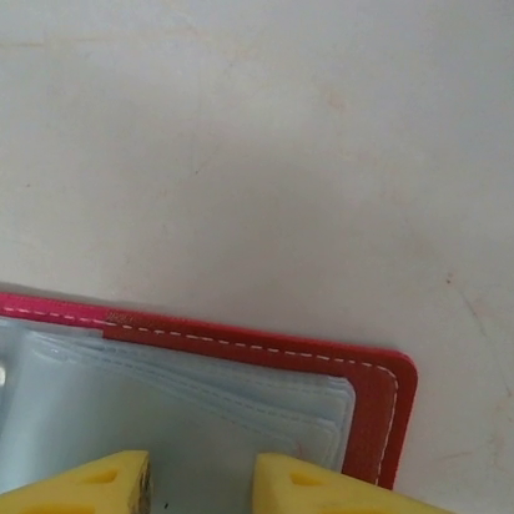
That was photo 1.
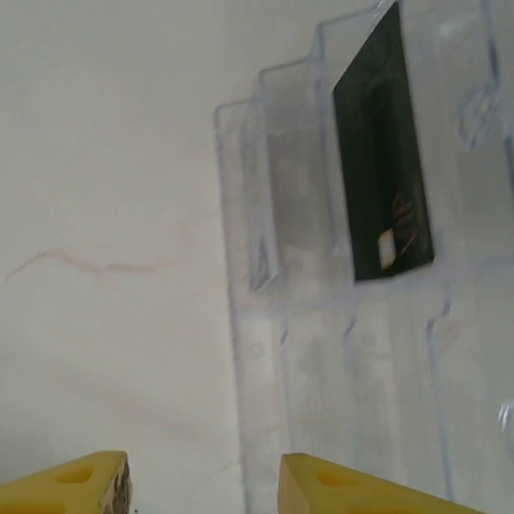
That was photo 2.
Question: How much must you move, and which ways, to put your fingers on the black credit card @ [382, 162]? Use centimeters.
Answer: 6.2 cm to the right; 3.9 cm up; 10.4 cm forward

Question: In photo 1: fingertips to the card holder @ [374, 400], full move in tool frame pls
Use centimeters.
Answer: 3.2 cm to the right; 1.4 cm up; 0.5 cm forward

